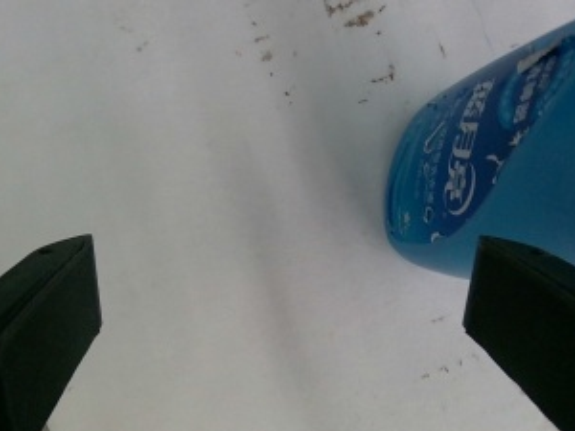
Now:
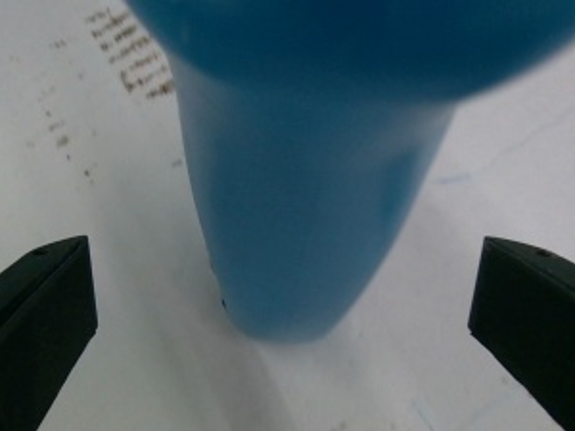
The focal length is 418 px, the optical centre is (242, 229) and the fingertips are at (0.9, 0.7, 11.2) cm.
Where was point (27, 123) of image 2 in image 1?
[235, 30]
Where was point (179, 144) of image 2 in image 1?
[368, 83]
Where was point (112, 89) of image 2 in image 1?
[314, 9]
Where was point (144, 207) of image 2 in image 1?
[332, 136]
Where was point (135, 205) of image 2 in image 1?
[324, 133]
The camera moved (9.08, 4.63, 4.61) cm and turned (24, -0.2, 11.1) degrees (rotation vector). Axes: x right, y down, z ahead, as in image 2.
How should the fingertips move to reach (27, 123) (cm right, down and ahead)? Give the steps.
Same point in image 1: (235, 30)
Lens distortion: small
Corrected for the turn = (235, 30) rotated by (-24, 0.2, -11.1) degrees = (219, 222)
Disparity in x = 219 - 27 = 192 px
Pixels from centre = 219 - 242 = -23 px
Depth = (focal length * move right - pixels from centre * move ahead) / disparity = (418 * 9.08 - (-23) * 4.61) / 192 = (3795.44 - (-106.03)) / 192 = 3901.47 / 192 = 20.3 cm
Right of the camera = (x - centre x) * depth / focal length = (27 - 242) * 20.3 / 418 = -10.4 cm
Down from the camera = (y - centre y) * depth / focal length = (123 - 229) * 20.3 / 418 = -5.1 cm
Offset = (right, down, depth) - fingertips = (-10.4, -5.1, 20.3) - (0.9, 0.7, 11.2) = (-11.3, -5.8, 9.1) cm
Between the fingers? no
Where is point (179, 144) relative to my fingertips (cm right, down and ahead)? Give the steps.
Same point in image 1: (368, 83)
Lens distortion: small
Corrected for the turn = (368, 83) rotated by (-24, 0.2, -11.1) degrees = (349, 243)
Disparity in x = 349 - 179 = 170 px
Pixels from centre = 349 - 242 = 107 px
Depth = (focal length * move right - pixels from centre * move ahead) / disparity = (418 * 9.08 - 107 * 4.61) / 170 = (3795.44 - 493.27) / 170 = 3302.17 / 170 = 19.4 cm
Right of the camera = (x - centre x) * depth / focal length = (179 - 242) * 19.4 / 418 = -2.9 cm
Down from the camera = (y - centre y) * depth / focal length = (144 - 229) * 19.4 / 418 = -3.9 cm
Offset = (right, down, depth) - fingertips = (-2.9, -3.9, 19.4) - (0.9, 0.7, 11.2) = (-3.8, -4.6, 8.2) cm
Between the fingers? no
